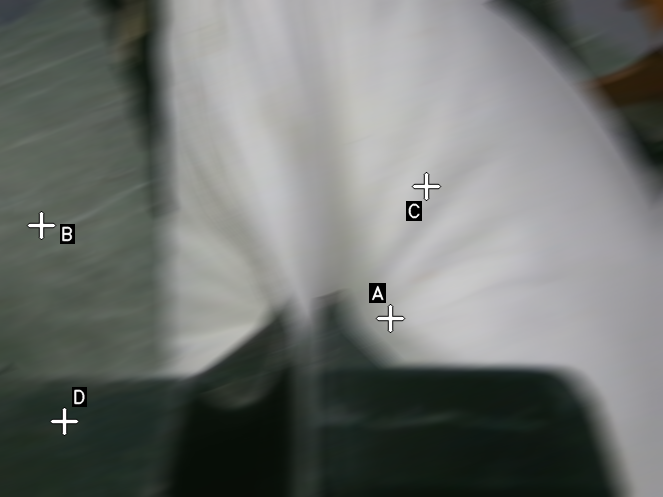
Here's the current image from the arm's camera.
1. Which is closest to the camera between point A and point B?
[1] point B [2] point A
[2] point A
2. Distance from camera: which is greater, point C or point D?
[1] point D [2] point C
[2] point C
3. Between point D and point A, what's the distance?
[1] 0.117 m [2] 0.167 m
[1] 0.117 m
